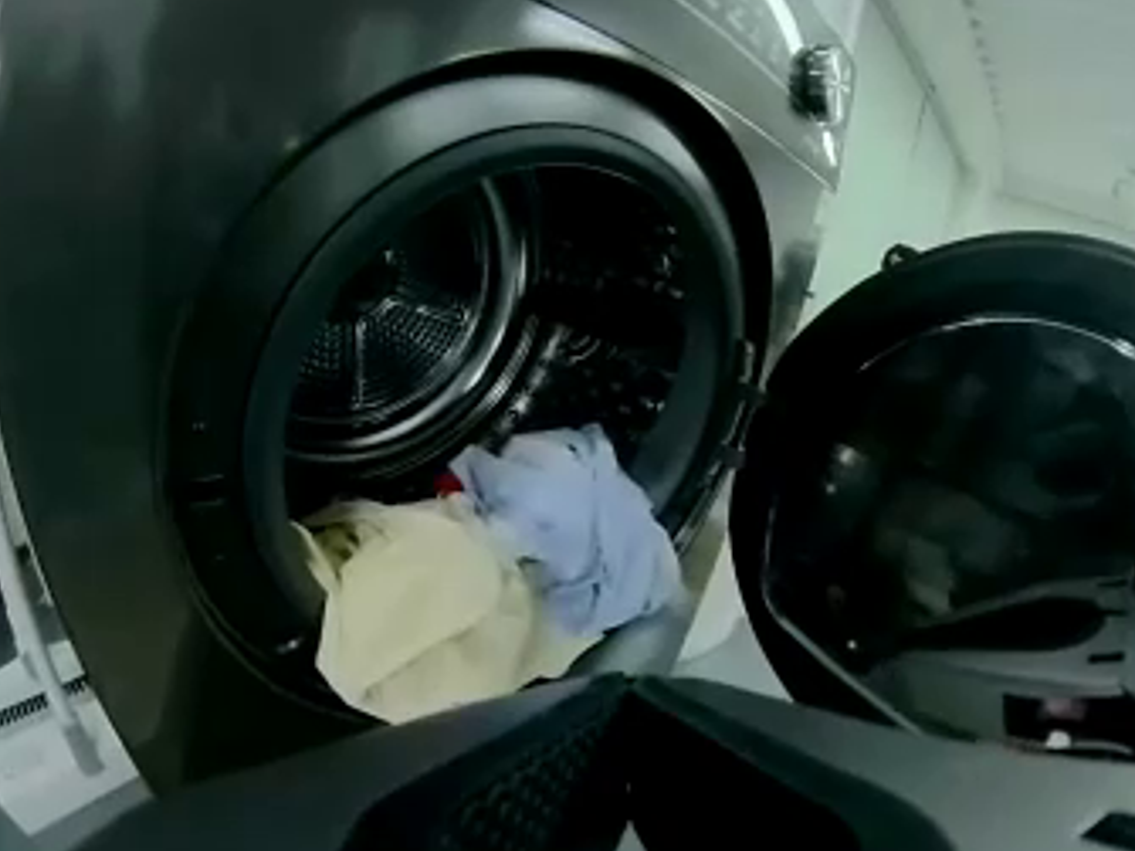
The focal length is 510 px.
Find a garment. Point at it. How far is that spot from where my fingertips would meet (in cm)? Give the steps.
Where the fingertips would meet: pixel (652, 653), depth ≈ 11.0 cm
Garment: pixel (560, 496), depth ≈ 38.7 cm
Forward = object depth − fingertip depth = 38.7 − 11.0 = 27.7 cm
Right of the fingertips ≈ -5.1 cm
Down from the fingertips ≈ 0.7 cm
Straight-line distance = √(forward² + right² + down²) = √(27.7² + (-5.1)² + 0.7²) = 28.2 cm
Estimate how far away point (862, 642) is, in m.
0.366
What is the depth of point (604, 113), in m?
0.255
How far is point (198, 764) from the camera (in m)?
0.218
